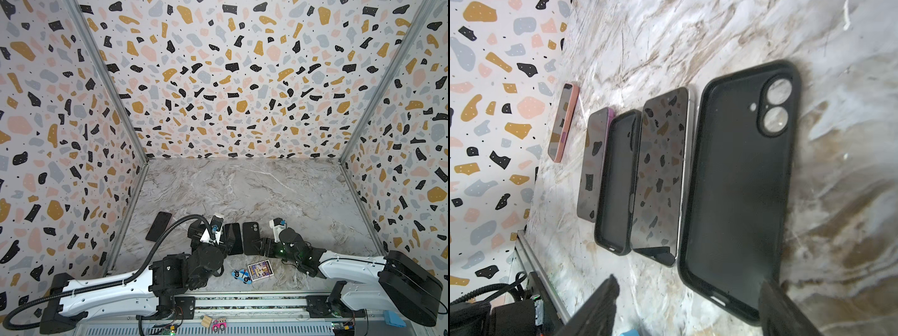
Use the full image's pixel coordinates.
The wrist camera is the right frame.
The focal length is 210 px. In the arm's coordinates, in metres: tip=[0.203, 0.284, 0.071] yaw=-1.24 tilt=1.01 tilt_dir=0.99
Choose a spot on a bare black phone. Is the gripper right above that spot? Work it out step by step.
Bare black phone: at (662, 177)
Where the gripper would land: (748, 270)
Gap right in the picture ≈ -0.077 m
Gap up in the picture ≈ 0.068 m
Picture right, in the arm's axes = (cos(yaw), sin(yaw)) = (cos(-1.24), sin(-1.24)) = (0.325, -0.946)
Picture up, in the arm's axes = (-sin(yaw), cos(yaw)) = (0.946, 0.325)
Move = gap right × picture right + gap up × picture up = -0.077 × (0.325, -0.946) + 0.068 × (0.946, 0.325) = (0.039, 0.095) m
Target = tip + move = (0.203, 0.284) + (0.039, 0.095) = (0.242, 0.379) m
Distance to move = √(0.039² + 0.095²) = 0.103 m
Lined up (within 0.02 m)? 0.103 ≥ 0.02, so no
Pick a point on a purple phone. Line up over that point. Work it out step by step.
Purple phone: at (594, 164)
Where the gripper would land: (748, 270)
Gap right in the picture ≈ -0.215 m
Gap up in the picture ≈ 0.106 m
Picture right, in the arm's axes = (cos(yaw), sin(yaw)) = (cos(-1.24), sin(-1.24)) = (0.325, -0.946)
Picture up, in the arm's axes = (-sin(yaw), cos(yaw)) = (0.946, 0.325)
Move = gap right × picture right + gap up × picture up = -0.215 × (0.325, -0.946) + 0.106 × (0.946, 0.325) = (0.030, 0.238) m
Target = tip + move = (0.203, 0.284) + (0.030, 0.238) = (0.233, 0.522) m
Distance to move = √(0.030² + 0.238²) = 0.240 m
Lined up before moving (within 0.02 m)? 0.240 ≥ 0.02, so no
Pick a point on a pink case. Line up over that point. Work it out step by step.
Pink case: at (563, 121)
Where the gripper would land: (748, 270)
Gap right in the picture ≈ -0.365 m
Gap up in the picture ≈ 0.214 m
Picture right, in the arm's axes = (cos(yaw), sin(yaw)) = (cos(-1.24), sin(-1.24)) = (0.325, -0.946)
Picture up, in the arm's axes = (-sin(yaw), cos(yaw)) = (0.946, 0.325)
Move = gap right × picture right + gap up × picture up = -0.365 × (0.325, -0.946) + 0.214 × (0.946, 0.325) = (0.084, 0.415) m
Target = tip + move = (0.203, 0.284) + (0.084, 0.415) = (0.287, 0.699) m
Distance to move = √(0.084² + 0.415²) = 0.423 m
Lined up before moving (within 0.02 m)? 0.423 ≥ 0.02, so no
